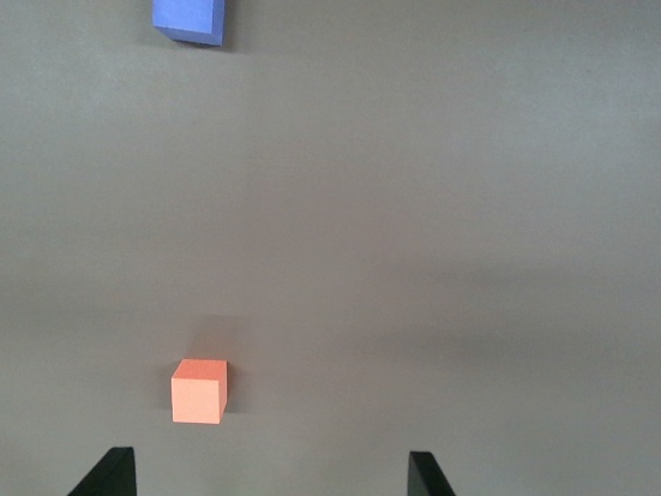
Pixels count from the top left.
### Which side of the fingers is the orange block on, and how far over?
12.1 centimetres to the left.

### How far is it, along the gripper's heading, from the fingertips to the orange block?
Around 41.3 centimetres forward.

